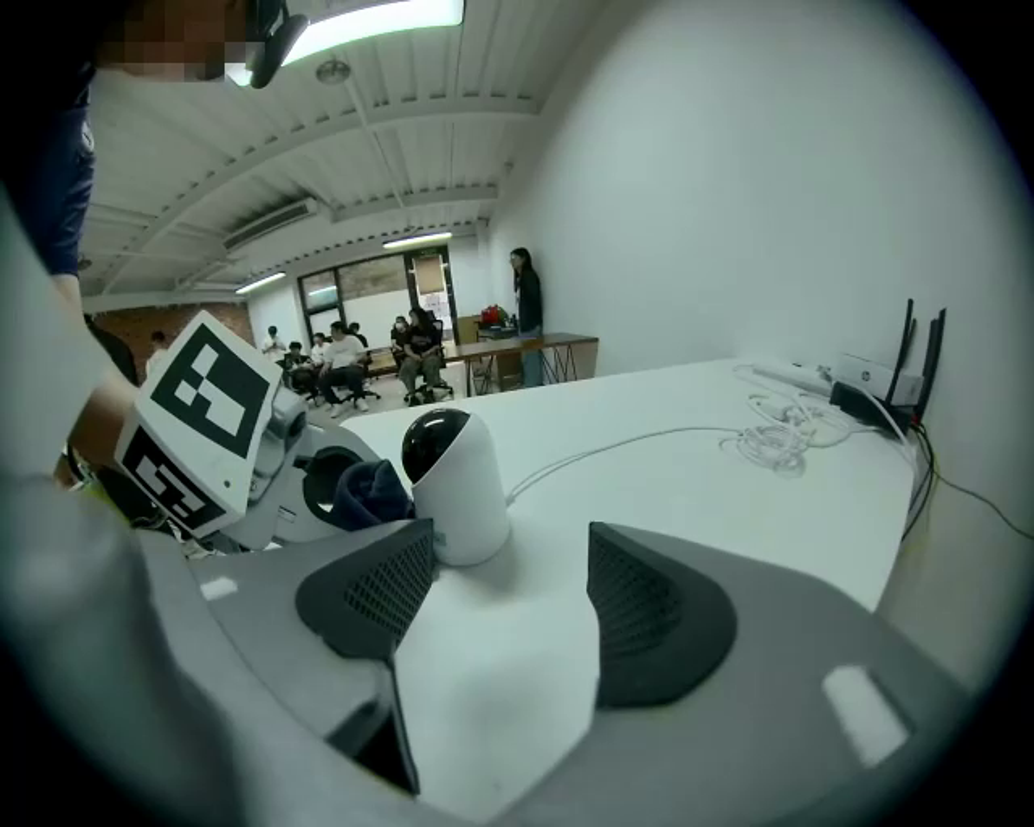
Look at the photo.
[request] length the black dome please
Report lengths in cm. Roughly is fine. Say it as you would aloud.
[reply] five centimetres
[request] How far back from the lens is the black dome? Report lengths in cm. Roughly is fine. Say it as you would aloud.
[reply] fifteen centimetres
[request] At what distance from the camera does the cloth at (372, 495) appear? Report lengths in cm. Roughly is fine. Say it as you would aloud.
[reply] fifteen centimetres
